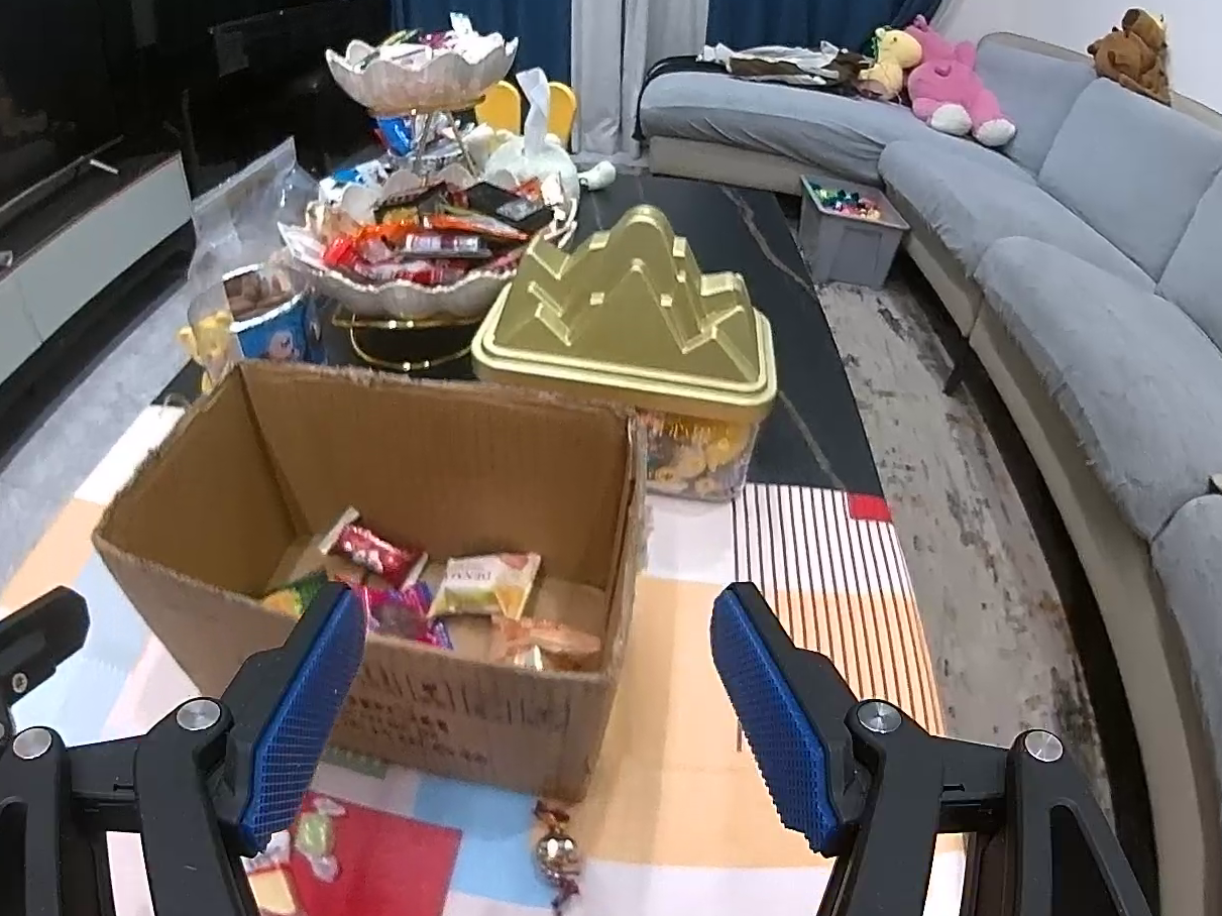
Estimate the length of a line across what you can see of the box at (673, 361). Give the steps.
Physical span ≈ 18.5 cm
Opposite edges: (522, 262), (762, 420)
Span in the image = √((762 - 522)² + (420 - 262)²) = 287 px
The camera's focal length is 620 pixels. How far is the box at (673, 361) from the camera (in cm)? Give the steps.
Distance = focal length × physical span / span in the image = 620 × 18.5 / 287 = 40.0 cm
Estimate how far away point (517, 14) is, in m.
2.094
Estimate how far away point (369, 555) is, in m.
0.364
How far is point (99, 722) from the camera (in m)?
0.288
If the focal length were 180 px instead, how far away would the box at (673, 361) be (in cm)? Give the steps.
Distance = focal length × physical span / span in the image = 180 × 18.5 / 287 = 11.6 cm
